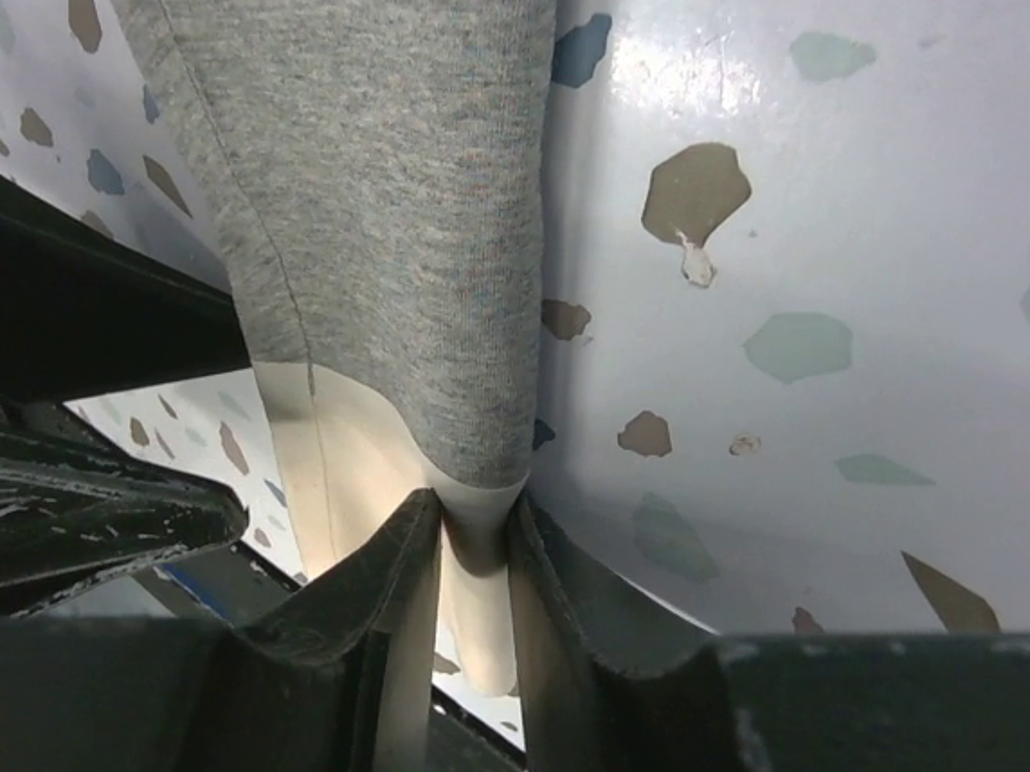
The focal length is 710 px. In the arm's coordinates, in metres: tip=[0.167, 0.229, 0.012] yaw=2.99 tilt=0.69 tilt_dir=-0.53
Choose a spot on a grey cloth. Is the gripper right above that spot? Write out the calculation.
Grey cloth: at (353, 116)
Spot straight below the gripper: (491, 483)
Error right in the image ≈ -0.017 m
Error up in the image ≈ 0.076 m
Image right, in the arm's axes = (cos(yaw), sin(yaw)) = (cos(2.99), sin(2.99)) = (-0.989, 0.151)
Image up, in the arm's axes = (-sin(yaw), cos(yaw)) = (-0.151, -0.989)
Move = error right · image right + error up · image up = -0.017 · (-0.989, 0.151) + 0.076 · (-0.151, -0.989) = (0.005, -0.078) m
Goal = tip + move = (0.167, 0.229) + (0.005, -0.078) = (0.172, 0.151) m
Distance to move = √(0.005² + (-0.078)²) = 0.078 m
Lined up (within 0.02 m)? 0.078 ≥ 0.02, so no
